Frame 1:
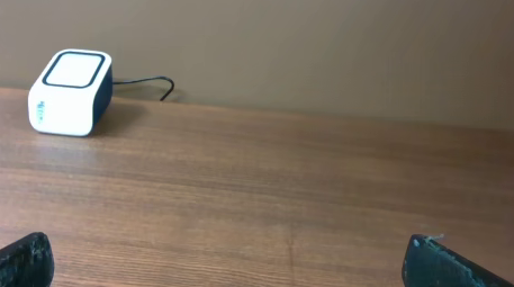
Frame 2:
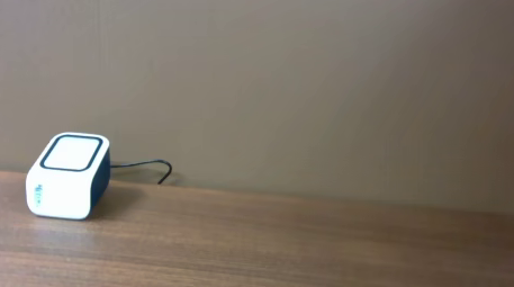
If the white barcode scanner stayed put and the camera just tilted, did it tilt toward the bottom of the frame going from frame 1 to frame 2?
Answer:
no
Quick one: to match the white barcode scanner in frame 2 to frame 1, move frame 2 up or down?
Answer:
up
